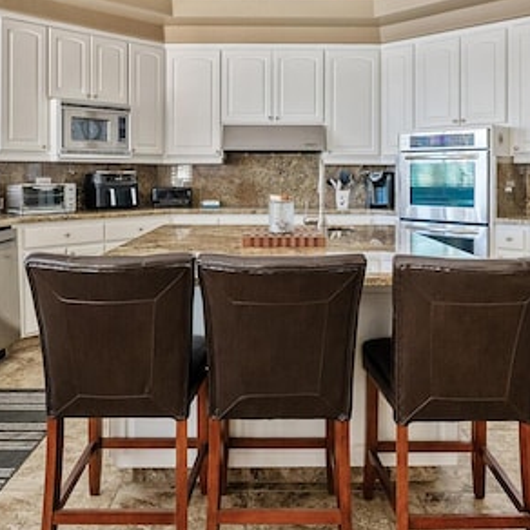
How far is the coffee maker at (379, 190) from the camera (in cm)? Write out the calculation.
Edges: (380, 171), (380, 209)
Physical span ≈ 33.8 cm
Span in pixels = 209 − 171 = 38 px
Focal length ≈ 590 px
Distance from the camera = focal length × physical span ÷ span in pixels = 590 × 33.8 ÷ 38 = 524.8 cm
